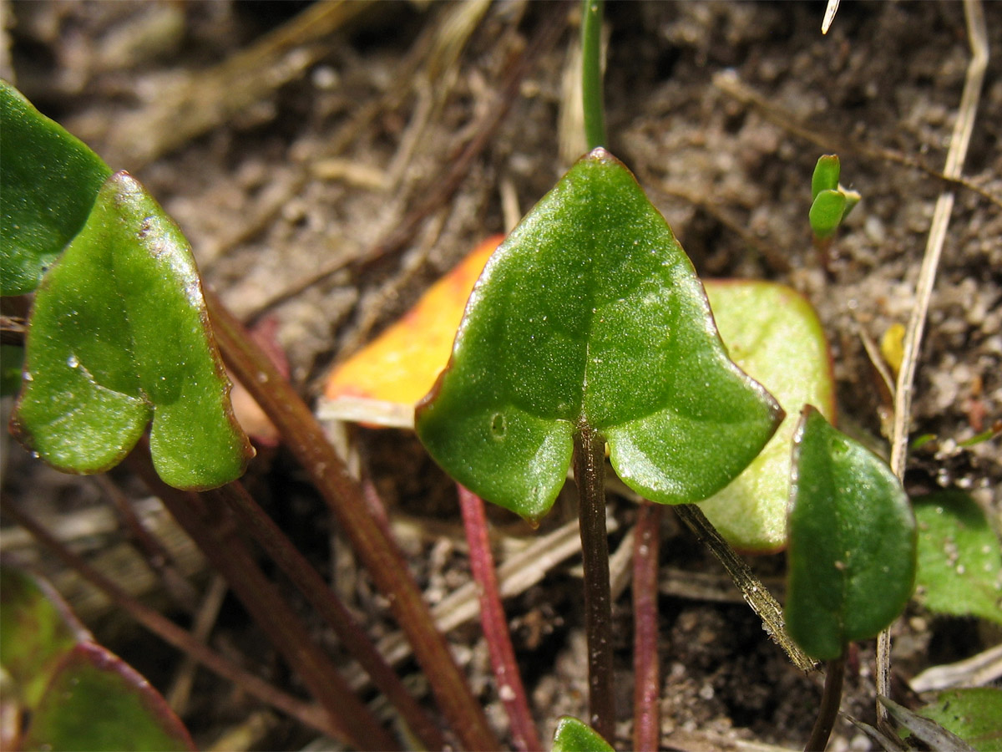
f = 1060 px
7.5 centimetres: is the thin twig at (745, 582) farther than that from the camera? Reply YES or NO.
Answer: NO
So how far away from us is the green leaf at (593, 356) in this picture (centimetres)?
Answer: Around 4 centimetres.
How far is the green leaf at (593, 356) from the thin twig at (745, 582) (centimetres)?
Answer: Just about 1 centimetre.
How far does pixel (528, 406) lie from the point of view of this shot (centimetres)?
Answer: Looks like 4 centimetres.
the depth at pixel (686, 179) (centimetres)?
Answer: That's 6 centimetres.
depth from camera for the small green sprout
In centimetres, please.
Answer: I'd say 4 centimetres.
how about pixel (734, 447), is it farther than 6.5 centimetres from the camera
Reply YES or NO.
Answer: NO
